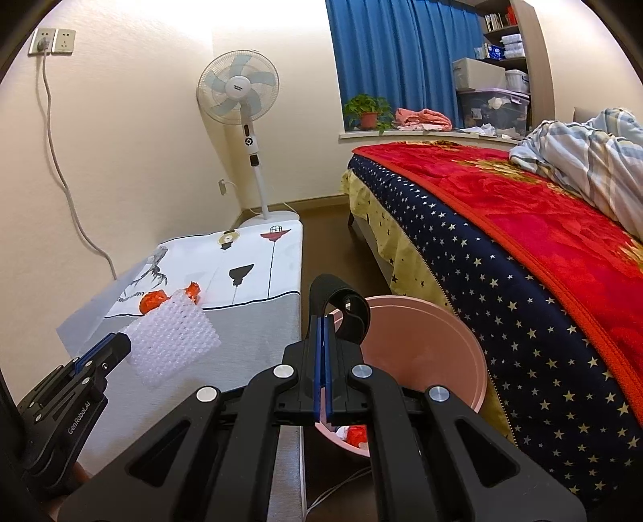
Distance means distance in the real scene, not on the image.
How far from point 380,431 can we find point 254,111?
4.744ft

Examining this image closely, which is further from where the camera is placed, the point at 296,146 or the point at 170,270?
the point at 296,146

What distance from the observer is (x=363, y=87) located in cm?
177.1

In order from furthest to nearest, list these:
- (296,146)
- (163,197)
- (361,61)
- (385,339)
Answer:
(361,61)
(296,146)
(163,197)
(385,339)

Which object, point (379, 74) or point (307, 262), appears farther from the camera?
point (379, 74)

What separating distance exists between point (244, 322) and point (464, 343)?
33.5cm

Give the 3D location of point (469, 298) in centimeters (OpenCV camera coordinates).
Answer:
(20.2, 4.8, 29.1)

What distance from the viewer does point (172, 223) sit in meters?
0.791

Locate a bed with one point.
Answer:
(523, 225)

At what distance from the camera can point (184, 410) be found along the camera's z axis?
0.184 ft

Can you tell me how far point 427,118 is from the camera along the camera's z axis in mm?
1446

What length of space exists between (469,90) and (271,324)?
2.530m

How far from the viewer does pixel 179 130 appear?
2.729ft

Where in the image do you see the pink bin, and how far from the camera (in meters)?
[426,341], 0.365 meters

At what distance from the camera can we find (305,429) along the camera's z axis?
0.228 metres

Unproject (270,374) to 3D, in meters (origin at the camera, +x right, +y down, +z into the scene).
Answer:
(-0.017, 0.037, 0.077)

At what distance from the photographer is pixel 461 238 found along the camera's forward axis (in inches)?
12.08

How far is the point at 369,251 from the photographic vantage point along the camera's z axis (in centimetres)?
122.2

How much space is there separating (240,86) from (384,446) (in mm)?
1368
